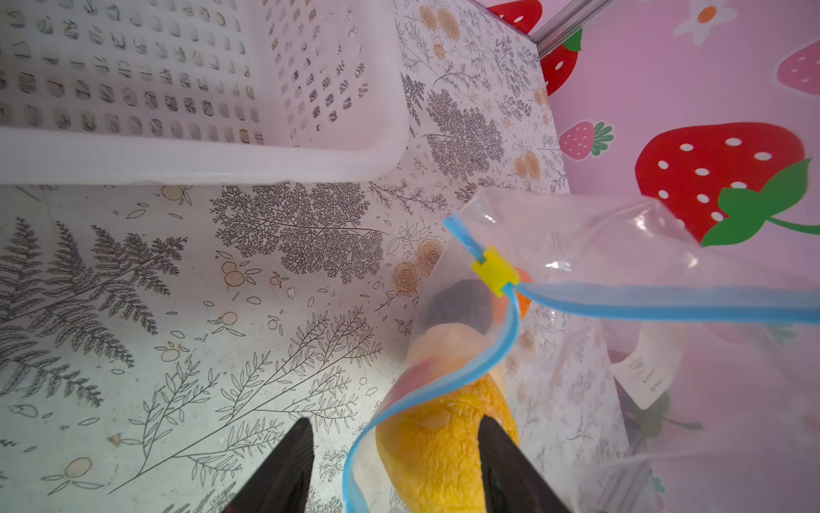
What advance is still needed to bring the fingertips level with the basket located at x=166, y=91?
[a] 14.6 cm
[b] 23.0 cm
a
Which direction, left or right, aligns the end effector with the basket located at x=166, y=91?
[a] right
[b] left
b
